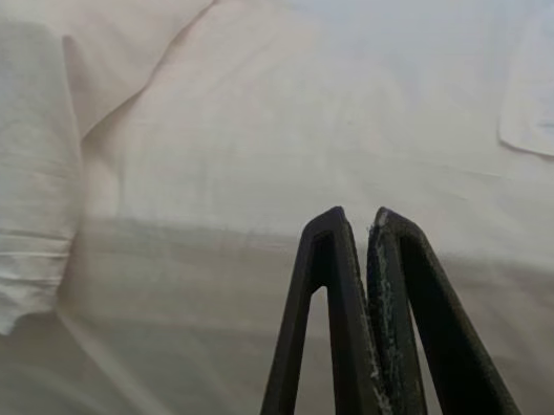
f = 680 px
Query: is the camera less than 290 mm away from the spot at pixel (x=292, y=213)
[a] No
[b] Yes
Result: [a] No
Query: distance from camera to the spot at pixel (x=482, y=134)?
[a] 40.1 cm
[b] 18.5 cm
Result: [a] 40.1 cm
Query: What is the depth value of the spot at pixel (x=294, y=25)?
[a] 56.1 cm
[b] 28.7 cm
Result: [a] 56.1 cm
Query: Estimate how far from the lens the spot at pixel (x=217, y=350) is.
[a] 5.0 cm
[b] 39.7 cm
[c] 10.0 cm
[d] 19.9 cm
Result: [b] 39.7 cm
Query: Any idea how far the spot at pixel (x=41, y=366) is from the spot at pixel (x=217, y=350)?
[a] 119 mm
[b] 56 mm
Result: [a] 119 mm
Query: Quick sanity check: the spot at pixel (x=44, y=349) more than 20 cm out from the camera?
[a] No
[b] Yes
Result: [b] Yes
